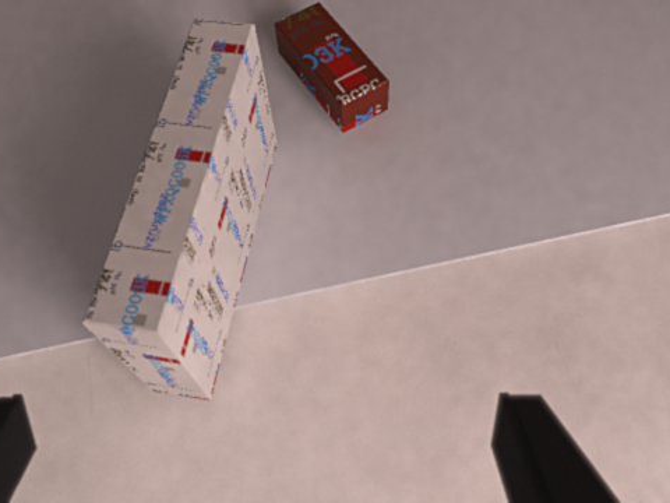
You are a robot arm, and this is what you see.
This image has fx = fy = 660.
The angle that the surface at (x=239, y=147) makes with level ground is 90°.
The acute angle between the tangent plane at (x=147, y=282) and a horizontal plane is 0°.
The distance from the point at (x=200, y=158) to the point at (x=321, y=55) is 13.1 cm.
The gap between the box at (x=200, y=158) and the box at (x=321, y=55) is 3.3 cm.
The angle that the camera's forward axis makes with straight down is 27°.
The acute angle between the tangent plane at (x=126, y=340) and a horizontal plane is 90°.
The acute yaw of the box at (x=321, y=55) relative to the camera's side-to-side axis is 58°.
